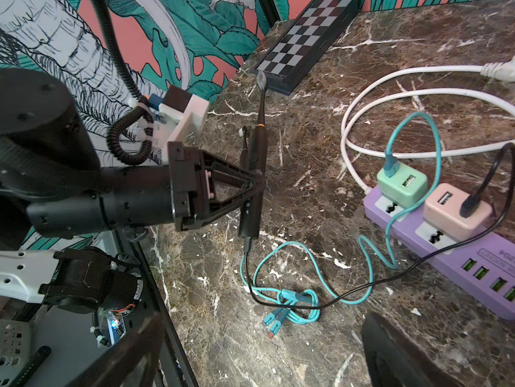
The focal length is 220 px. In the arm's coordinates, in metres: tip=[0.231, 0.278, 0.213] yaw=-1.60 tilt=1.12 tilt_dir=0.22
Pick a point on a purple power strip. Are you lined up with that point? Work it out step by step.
Purple power strip: pixel (489, 268)
Where the gripper would land if lowered vertically: (344, 344)
Error right in the picture ~ 0.142 m
Error up in the picture ~ 0.050 m
Picture right, in the arm's axes = (cos(yaw), sin(yaw)) = (cos(-1.60), sin(-1.60)) = (-0.029, -1.000)
Picture up, in the arm's axes = (-sin(yaw), cos(yaw)) = (1.000, -0.029)
Move = error right * picture right + error up * picture up = 0.142 * (-0.029, -1.000) + 0.050 * (1.000, -0.029) = (0.046, -0.143) m
Target = tip + move = (0.231, 0.278) + (0.046, -0.143) = (0.277, 0.135) m
Length of the move = sqrt(0.046**2 + (-0.143)**2) = 0.150 m
Lined up (within 0.02 m)? 0.150 >= 0.02, so no
